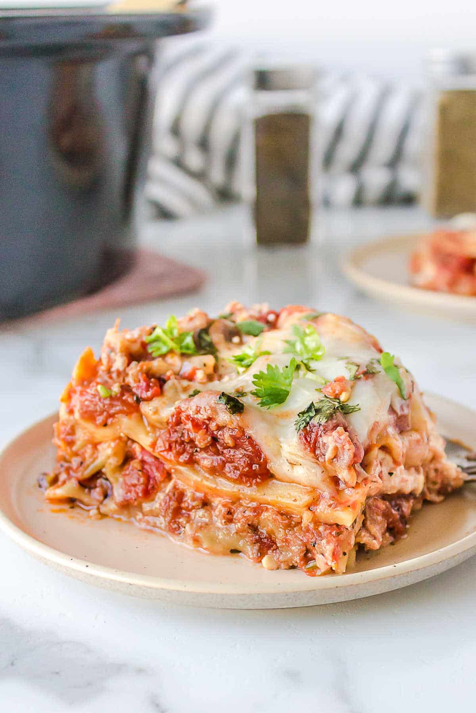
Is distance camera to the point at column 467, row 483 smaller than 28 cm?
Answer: No
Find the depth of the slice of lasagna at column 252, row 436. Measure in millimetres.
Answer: 412 mm
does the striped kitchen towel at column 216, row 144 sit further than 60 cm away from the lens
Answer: Yes
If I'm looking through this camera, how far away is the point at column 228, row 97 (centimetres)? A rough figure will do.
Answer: 91 cm
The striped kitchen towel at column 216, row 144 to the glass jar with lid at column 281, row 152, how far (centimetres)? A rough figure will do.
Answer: 12 cm
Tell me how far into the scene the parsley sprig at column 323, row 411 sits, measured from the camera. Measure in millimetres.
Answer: 403 mm
